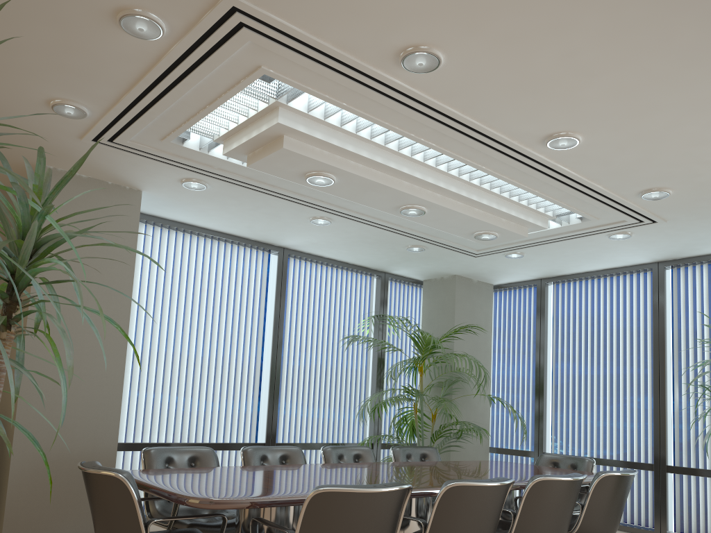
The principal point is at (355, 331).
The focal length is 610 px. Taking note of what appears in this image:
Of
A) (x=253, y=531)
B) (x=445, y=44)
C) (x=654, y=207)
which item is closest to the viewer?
(x=445, y=44)

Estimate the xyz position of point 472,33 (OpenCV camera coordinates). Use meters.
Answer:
(0.56, -1.43, 2.93)

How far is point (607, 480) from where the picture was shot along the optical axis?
4554 millimetres

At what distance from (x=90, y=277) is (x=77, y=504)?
72.8 inches

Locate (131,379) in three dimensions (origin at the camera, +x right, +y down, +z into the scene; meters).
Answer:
(-2.22, 0.47, 6.08)

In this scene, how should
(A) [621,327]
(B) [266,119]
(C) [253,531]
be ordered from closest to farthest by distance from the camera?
(C) [253,531] < (B) [266,119] < (A) [621,327]

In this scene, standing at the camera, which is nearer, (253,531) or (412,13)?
(412,13)

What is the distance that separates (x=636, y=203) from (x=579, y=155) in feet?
3.92

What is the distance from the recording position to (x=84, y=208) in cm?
511

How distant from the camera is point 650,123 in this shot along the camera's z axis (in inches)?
146

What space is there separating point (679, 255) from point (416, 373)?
132 inches

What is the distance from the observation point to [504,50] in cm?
305

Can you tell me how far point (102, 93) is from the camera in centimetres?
370

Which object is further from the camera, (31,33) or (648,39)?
(31,33)

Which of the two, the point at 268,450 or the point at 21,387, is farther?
the point at 268,450

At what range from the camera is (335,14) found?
112 inches

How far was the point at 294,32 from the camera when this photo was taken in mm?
2970

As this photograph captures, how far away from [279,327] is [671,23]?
5041 millimetres

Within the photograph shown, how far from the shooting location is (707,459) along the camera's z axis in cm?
643

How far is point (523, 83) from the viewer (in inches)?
132

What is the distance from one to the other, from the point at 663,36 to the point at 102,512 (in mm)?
3633

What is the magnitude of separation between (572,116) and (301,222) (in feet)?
10.1

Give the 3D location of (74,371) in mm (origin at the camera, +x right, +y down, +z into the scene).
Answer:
(-2286, 326, 4983)
